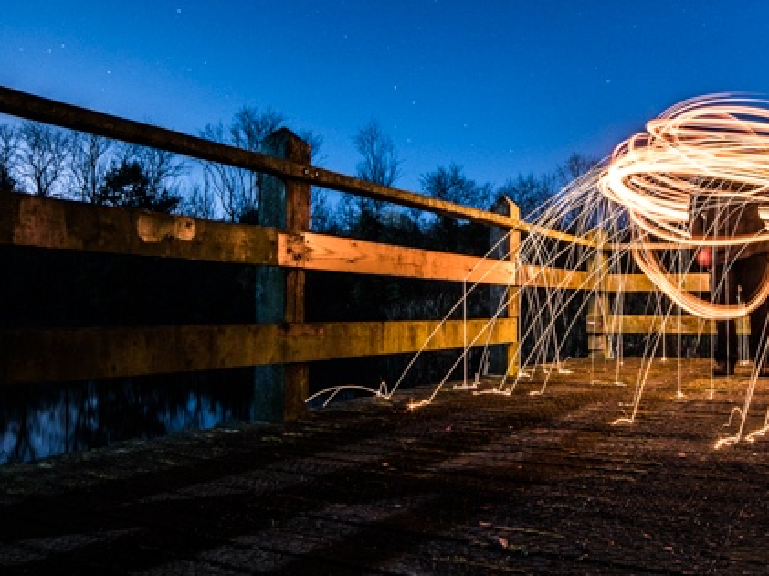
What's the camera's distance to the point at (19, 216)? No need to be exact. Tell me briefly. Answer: Roughly 9 feet from the viewpoint.
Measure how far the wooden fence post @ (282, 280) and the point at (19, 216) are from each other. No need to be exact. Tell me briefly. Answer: About 4 feet.
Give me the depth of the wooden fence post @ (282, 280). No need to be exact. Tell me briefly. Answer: That's 12 feet.
